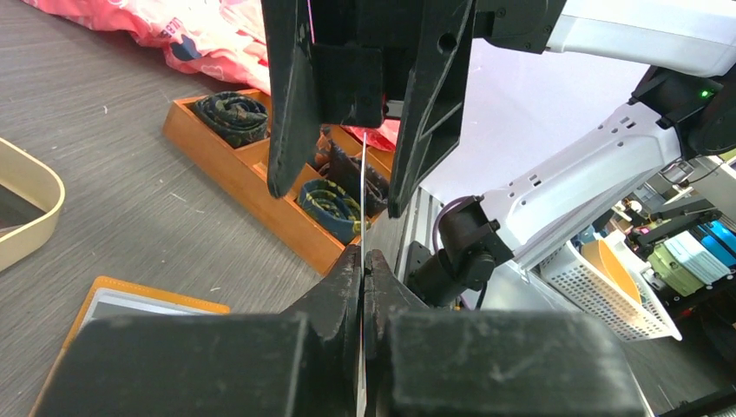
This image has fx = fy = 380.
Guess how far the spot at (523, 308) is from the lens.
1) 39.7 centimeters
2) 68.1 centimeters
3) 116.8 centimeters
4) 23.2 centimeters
2) 68.1 centimeters
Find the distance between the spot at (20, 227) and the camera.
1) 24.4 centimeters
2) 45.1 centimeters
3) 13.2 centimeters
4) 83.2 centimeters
1) 24.4 centimeters
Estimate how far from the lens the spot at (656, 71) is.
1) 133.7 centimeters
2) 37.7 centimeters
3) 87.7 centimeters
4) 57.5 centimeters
2) 37.7 centimeters
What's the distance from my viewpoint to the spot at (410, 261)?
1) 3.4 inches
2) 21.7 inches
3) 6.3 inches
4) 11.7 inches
2) 21.7 inches
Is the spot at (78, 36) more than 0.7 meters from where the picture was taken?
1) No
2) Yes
1) No
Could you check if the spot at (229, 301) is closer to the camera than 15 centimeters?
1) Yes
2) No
2) No
